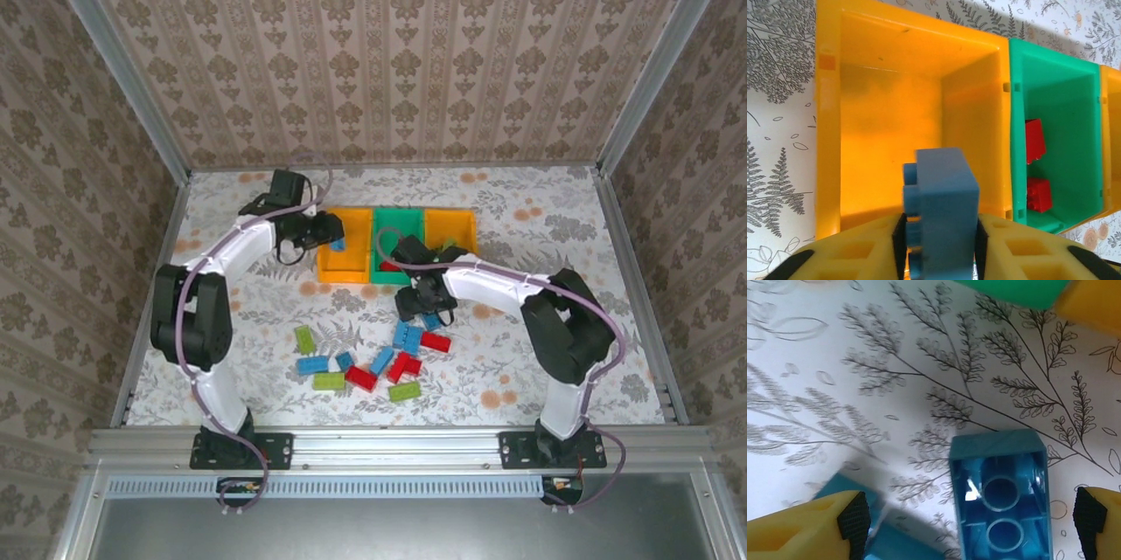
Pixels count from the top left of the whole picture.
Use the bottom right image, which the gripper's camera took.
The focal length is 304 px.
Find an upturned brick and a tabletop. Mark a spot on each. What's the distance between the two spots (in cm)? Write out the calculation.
Upturned brick: pixel (1001, 512), depth ≈ 10.6 cm
Tabletop: pixel (912, 396), depth ≈ 11.7 cm
Offset across the image ≈ 5.2 cm
Depth offset = 11.7 - 10.6 = 1.1 cm
Total distance = sqrt(offset across the image^2 + depth offset^2) = sqrt(5.2^2 + 1.1^2) = 5.3 cm
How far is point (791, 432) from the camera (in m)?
0.121
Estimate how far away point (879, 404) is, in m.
0.118
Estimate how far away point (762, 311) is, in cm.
11.1
